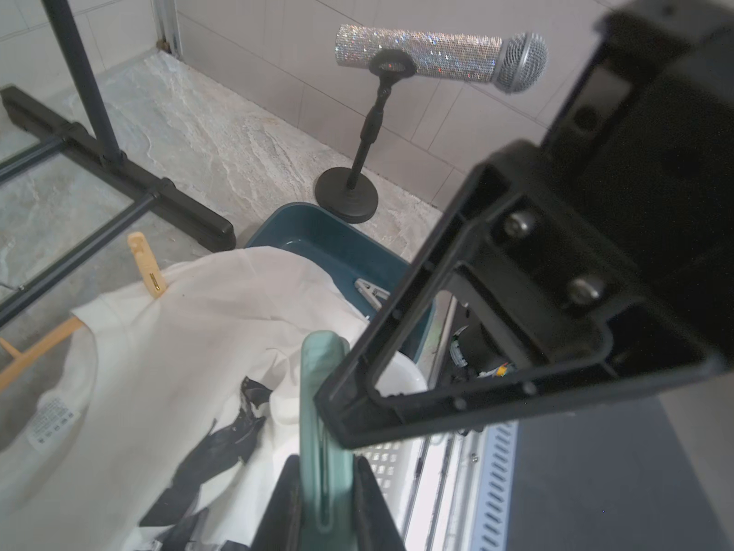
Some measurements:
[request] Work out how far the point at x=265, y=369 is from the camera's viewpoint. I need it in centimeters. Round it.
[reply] About 25 centimeters from the camera.
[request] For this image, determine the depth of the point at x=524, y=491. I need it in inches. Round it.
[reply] That's 16 inches.
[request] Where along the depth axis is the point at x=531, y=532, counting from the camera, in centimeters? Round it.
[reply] 38 centimeters or so.
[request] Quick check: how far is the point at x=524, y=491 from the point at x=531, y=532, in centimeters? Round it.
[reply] That's roughly 4 centimeters.
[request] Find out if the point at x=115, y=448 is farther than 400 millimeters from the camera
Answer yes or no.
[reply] No.
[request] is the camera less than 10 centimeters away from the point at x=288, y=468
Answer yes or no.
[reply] Yes.
